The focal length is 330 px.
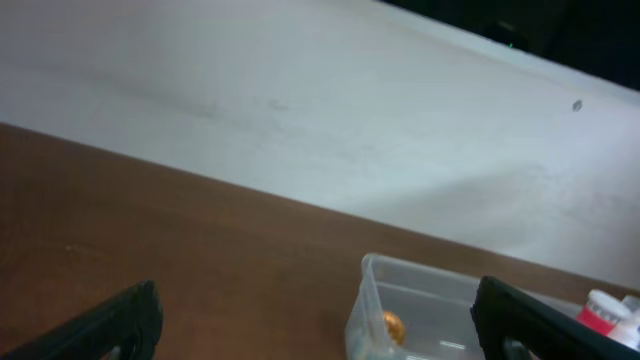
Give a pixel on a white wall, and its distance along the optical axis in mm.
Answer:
(299,100), 573 mm

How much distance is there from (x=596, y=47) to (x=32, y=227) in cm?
94.4

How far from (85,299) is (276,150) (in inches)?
14.54

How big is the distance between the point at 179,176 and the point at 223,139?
0.106 m

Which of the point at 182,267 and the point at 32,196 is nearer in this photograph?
the point at 182,267

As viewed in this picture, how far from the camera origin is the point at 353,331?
341 mm

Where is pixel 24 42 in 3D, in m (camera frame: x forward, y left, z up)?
(0.522, 0.482, 0.224)

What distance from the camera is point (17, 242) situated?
1.149ft

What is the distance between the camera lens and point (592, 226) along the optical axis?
693mm

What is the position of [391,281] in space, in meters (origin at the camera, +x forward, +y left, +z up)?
(0.365, -0.079, -0.114)

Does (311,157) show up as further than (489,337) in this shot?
Yes

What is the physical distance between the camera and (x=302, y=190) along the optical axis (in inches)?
25.12

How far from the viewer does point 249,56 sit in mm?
543

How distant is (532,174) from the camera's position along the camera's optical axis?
2.106 ft

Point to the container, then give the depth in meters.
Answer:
(372, 285), 0.315 meters

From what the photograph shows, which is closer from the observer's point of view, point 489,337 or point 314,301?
point 489,337

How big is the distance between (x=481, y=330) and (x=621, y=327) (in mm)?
383

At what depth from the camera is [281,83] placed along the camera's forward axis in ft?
1.840

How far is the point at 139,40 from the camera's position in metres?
0.528
